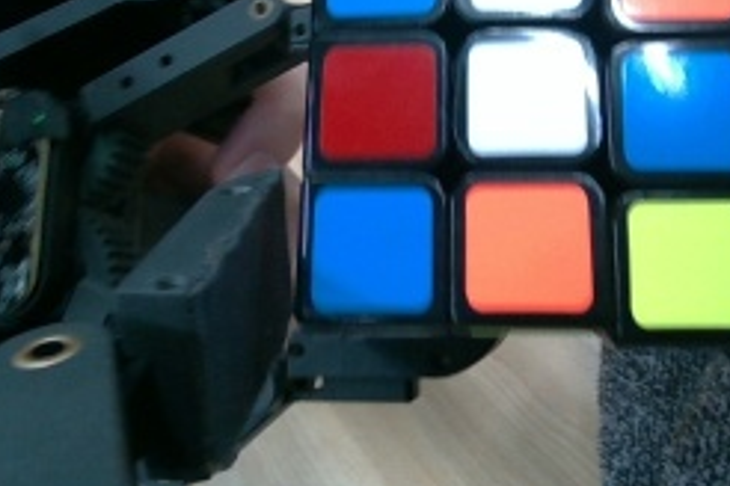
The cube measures 16 millimetres across.
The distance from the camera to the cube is 78 millimetres.
